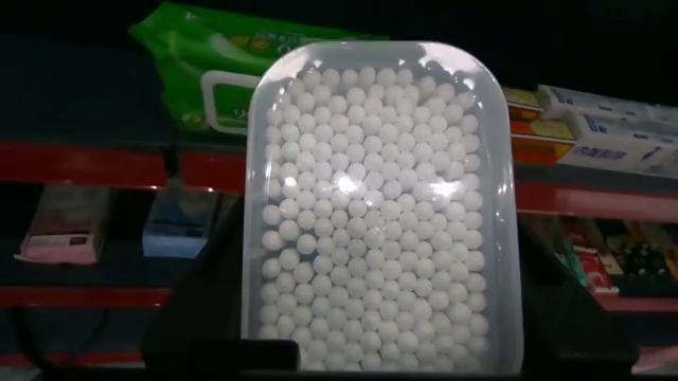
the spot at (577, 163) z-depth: 41.9 cm
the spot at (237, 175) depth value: 34.6 cm
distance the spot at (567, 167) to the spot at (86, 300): 81.3 cm
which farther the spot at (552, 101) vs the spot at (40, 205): The spot at (40, 205)
